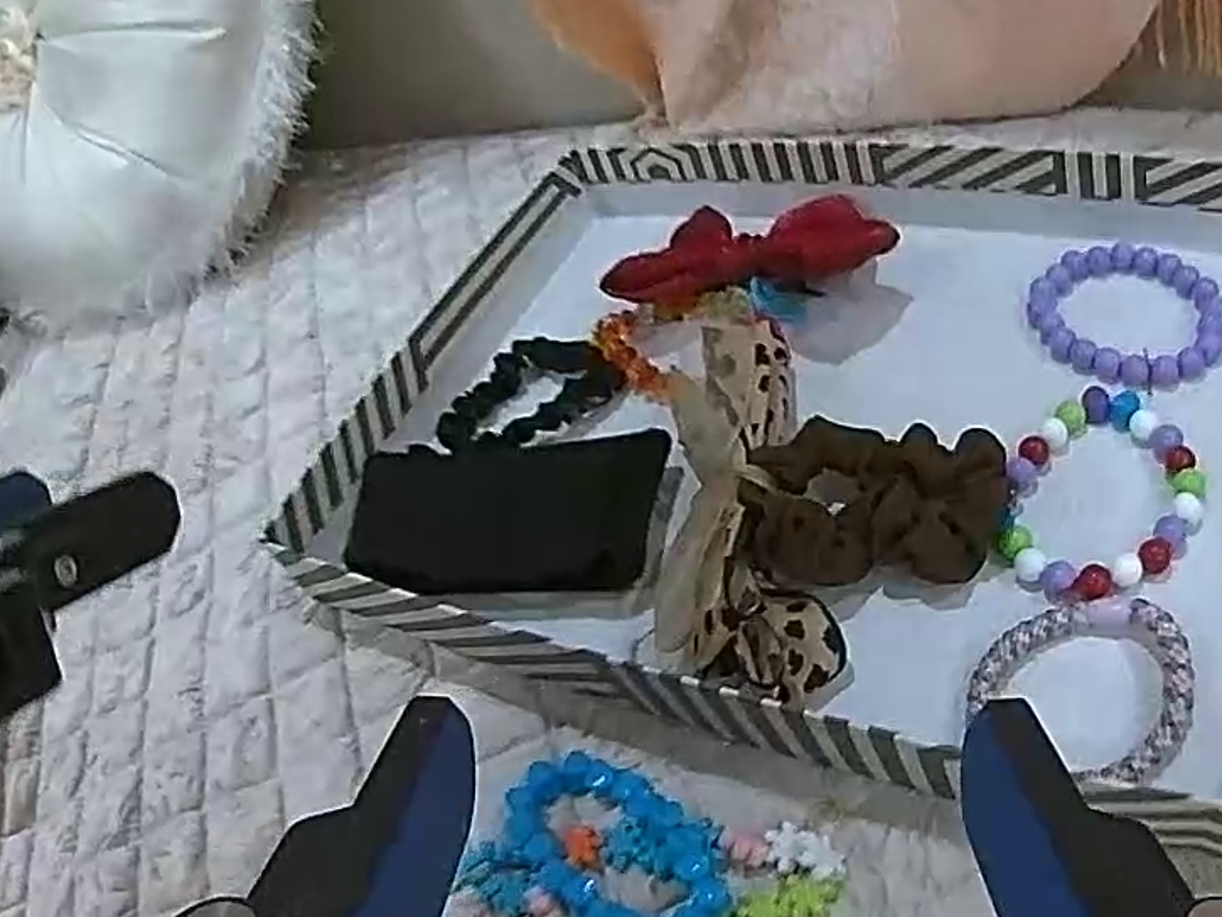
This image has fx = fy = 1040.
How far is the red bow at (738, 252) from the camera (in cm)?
37.9
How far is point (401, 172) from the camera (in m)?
0.614
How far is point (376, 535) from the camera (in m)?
0.326
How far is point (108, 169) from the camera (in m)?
0.514
